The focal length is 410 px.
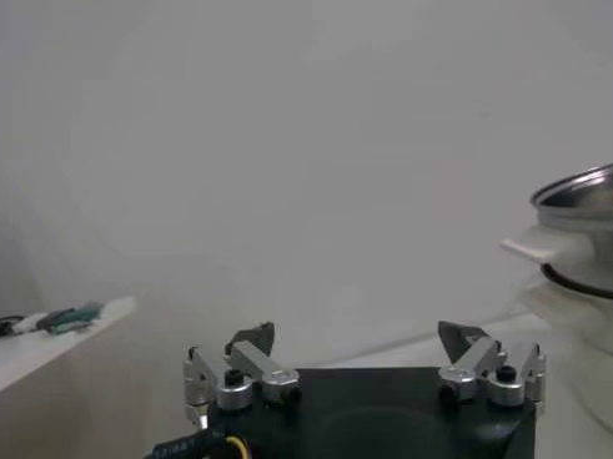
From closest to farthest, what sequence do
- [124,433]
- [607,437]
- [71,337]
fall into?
[607,437] < [71,337] < [124,433]

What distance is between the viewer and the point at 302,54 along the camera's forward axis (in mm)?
623

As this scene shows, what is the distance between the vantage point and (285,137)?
2.116 feet

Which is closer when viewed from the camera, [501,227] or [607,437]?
[607,437]

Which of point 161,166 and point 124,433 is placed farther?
point 124,433

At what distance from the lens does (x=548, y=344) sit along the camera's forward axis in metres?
0.53

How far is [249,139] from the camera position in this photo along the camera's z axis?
650mm

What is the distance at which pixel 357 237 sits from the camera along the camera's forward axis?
2.161ft

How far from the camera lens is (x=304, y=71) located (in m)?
0.63

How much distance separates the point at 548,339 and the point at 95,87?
2.524 feet

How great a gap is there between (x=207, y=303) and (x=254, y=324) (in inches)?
3.36

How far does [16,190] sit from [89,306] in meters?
0.26

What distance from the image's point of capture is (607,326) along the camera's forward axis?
312 mm

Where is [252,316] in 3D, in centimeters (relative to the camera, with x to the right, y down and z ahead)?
(-8.9, 14.6, 69.7)

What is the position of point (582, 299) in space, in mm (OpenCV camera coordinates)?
(232, 59, 327)

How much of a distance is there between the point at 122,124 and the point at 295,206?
0.30 metres

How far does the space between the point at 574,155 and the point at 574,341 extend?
355 mm

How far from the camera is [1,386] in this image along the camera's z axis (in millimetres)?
388

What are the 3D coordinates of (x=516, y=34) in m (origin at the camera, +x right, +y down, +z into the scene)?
(0.313, -0.291, 0.588)

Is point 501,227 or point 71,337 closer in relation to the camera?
point 71,337

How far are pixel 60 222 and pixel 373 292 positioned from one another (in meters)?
0.53

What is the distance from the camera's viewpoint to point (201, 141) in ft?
2.16

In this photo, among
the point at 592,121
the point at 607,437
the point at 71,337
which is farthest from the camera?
the point at 592,121
